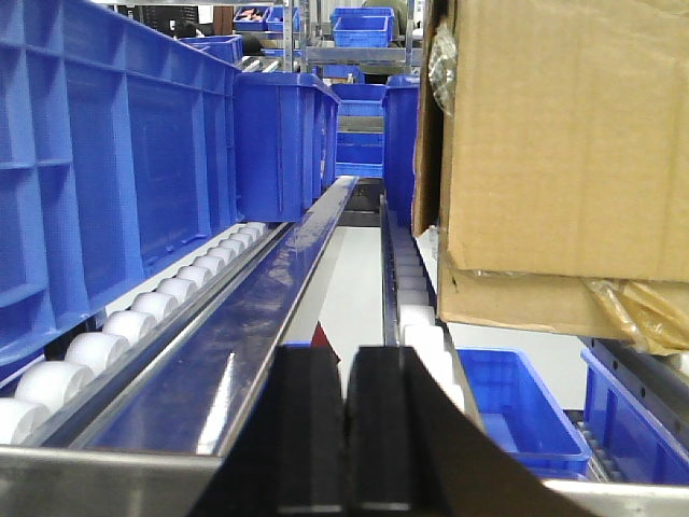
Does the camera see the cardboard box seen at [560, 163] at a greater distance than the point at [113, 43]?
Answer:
no
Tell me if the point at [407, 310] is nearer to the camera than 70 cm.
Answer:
yes
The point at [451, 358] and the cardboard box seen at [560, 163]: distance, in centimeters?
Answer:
12.0 cm
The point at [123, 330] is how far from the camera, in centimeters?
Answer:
30.6 cm
